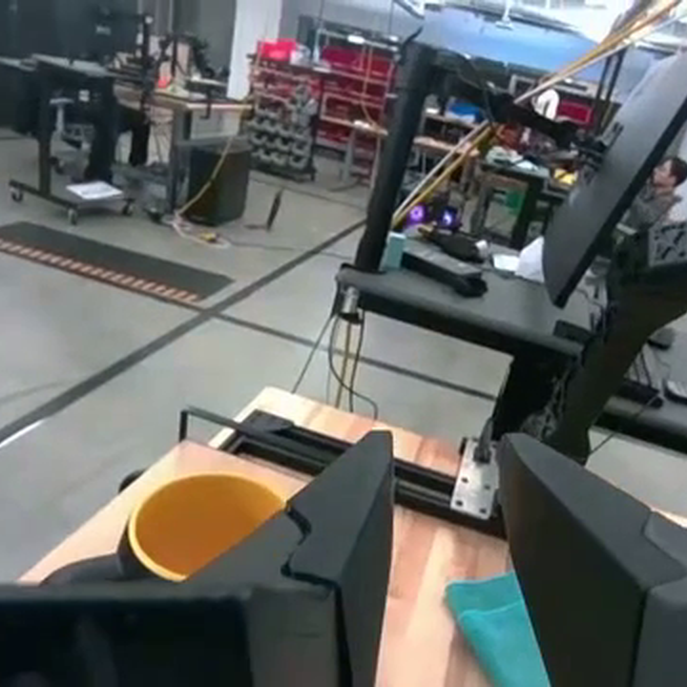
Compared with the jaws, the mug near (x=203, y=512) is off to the left.
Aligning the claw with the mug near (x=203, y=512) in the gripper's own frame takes 4.8 in left and 6.3 in down.
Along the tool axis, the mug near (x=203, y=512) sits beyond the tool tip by 8.4 in.
